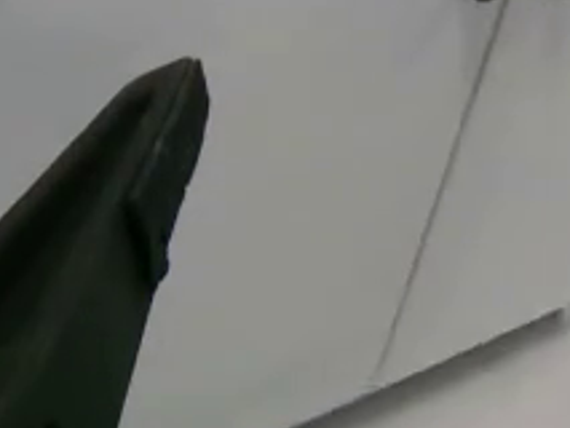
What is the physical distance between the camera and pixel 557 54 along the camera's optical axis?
0.69m

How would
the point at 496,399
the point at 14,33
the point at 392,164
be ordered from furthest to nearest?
the point at 496,399 → the point at 392,164 → the point at 14,33

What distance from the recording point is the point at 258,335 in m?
0.74

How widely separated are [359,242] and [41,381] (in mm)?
645

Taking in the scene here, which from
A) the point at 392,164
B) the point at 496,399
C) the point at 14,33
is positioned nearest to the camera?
the point at 14,33

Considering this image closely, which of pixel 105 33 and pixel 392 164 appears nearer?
pixel 105 33

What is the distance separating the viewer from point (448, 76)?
2.110 feet

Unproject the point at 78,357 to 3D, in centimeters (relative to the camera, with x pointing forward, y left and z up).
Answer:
(9.6, 2.0, -1.4)

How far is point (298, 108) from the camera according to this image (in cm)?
59.0

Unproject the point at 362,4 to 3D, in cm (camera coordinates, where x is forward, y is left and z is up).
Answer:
(55.4, -4.9, 13.4)

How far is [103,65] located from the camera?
0.50m

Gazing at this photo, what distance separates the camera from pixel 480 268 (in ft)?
2.84

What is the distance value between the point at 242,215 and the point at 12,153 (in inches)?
6.80

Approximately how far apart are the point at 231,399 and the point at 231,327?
0.10 m

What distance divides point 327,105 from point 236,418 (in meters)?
0.33

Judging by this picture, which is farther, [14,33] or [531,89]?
[531,89]

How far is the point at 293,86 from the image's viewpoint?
0.58 metres

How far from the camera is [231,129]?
0.57 m

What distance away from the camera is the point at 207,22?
50.9cm

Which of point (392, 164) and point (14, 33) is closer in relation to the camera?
point (14, 33)

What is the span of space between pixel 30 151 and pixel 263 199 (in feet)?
0.57

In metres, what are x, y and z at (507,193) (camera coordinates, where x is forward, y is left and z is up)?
(0.798, -0.205, 0.017)
